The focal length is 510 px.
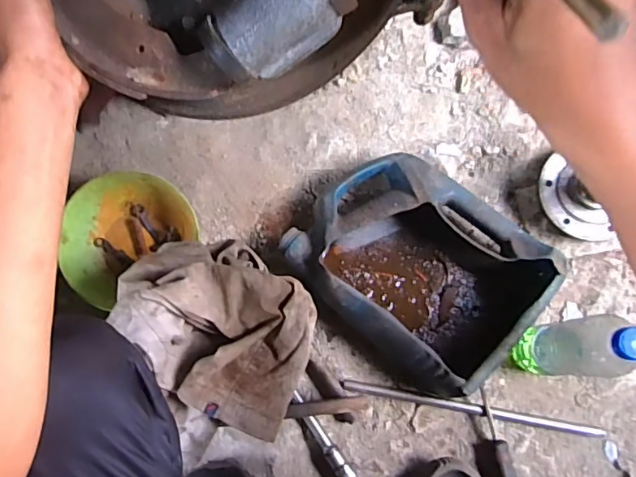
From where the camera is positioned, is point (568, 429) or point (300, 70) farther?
point (568, 429)

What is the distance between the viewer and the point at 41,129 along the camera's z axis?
0.962 ft

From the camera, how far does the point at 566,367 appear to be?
0.612 metres

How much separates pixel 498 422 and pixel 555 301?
0.626ft

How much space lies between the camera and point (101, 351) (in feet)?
1.067

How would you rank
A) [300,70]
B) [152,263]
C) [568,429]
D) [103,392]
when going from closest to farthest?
[103,392] → [300,70] → [152,263] → [568,429]

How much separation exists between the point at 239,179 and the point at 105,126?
0.749 ft

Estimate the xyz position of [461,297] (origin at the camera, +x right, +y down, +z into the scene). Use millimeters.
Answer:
(197, 83, 740)

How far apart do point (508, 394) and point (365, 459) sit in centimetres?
20.9

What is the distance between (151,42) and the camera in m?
0.328

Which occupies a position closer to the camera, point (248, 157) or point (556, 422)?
point (556, 422)

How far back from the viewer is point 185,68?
0.332 metres

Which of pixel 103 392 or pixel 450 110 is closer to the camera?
pixel 103 392

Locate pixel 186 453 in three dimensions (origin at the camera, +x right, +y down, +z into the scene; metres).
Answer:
(-0.153, 0.250, 0.567)

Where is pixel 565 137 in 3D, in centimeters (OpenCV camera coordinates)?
(13.3, -5.4, 30.4)

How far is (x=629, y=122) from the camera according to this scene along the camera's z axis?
29.2 centimetres

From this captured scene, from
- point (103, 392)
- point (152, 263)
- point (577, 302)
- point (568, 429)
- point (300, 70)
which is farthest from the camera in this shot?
point (577, 302)

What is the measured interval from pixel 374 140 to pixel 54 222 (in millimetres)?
577

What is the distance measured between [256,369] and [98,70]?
0.366 m

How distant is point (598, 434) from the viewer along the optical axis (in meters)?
0.671

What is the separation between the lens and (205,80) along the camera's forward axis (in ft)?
1.092

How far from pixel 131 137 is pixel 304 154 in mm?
271

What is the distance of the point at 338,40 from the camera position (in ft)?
1.156
